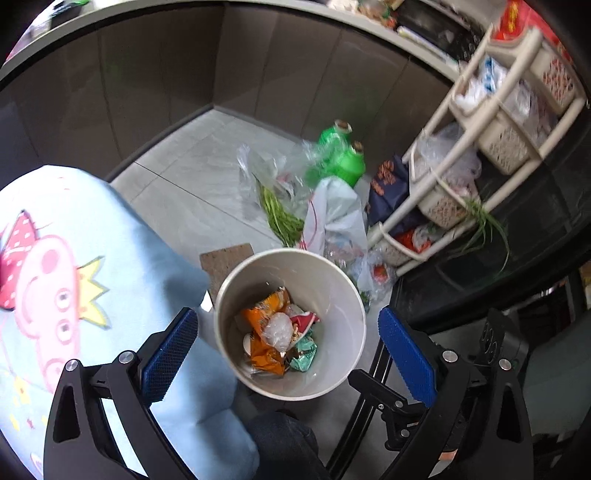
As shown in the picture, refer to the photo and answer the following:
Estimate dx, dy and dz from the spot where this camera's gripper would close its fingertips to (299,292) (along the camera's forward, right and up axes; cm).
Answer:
(27.9, 1.8, -4.5)

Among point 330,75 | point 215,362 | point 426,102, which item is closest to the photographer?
point 215,362

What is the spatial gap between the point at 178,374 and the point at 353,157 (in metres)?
0.76

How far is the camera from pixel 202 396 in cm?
13.1

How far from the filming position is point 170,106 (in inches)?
34.00

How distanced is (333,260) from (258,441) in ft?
2.28

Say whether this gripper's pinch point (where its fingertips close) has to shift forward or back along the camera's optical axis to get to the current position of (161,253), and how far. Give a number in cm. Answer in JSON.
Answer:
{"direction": "forward", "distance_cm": 5.3}

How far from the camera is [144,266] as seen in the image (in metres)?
0.16

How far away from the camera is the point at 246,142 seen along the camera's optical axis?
1.10 m

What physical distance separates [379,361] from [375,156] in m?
0.95

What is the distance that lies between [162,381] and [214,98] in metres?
1.50

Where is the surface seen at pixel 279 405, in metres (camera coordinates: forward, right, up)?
(0.601, -0.034, -0.502)

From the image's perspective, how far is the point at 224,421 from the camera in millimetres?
148

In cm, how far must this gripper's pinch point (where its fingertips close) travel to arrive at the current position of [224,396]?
11.2

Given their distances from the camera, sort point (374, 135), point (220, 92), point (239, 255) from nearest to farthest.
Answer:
point (239, 255) → point (374, 135) → point (220, 92)

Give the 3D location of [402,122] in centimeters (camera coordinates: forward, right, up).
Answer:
(82.6, 51.3, 57.6)

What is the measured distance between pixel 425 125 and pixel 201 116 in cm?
123.0

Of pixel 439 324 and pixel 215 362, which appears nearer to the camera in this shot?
pixel 215 362

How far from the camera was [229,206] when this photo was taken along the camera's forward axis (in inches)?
35.04

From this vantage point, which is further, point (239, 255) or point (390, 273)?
point (390, 273)

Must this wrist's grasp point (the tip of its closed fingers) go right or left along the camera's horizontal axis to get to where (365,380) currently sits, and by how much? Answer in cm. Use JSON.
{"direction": "right", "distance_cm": 6.0}

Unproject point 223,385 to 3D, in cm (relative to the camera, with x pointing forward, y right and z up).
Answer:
(16.3, -5.7, -11.7)

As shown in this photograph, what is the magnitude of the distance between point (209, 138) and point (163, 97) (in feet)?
1.15

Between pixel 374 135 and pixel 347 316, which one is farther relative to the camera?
pixel 374 135

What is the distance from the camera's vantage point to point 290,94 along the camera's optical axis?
0.96 metres

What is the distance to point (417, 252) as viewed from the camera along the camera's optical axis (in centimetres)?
76.4

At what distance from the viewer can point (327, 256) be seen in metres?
0.85
